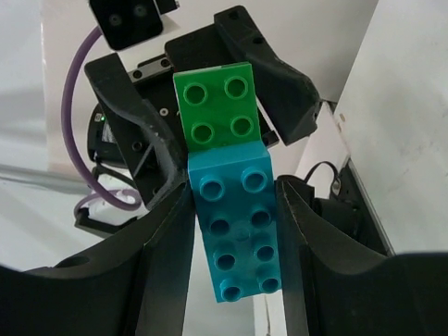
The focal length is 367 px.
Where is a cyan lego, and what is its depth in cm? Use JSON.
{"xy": [234, 231], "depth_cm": 14.5}
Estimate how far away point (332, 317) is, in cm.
5.5
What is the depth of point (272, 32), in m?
0.680
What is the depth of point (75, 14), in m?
0.631
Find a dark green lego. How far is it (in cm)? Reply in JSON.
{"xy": [220, 106], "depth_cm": 14.8}
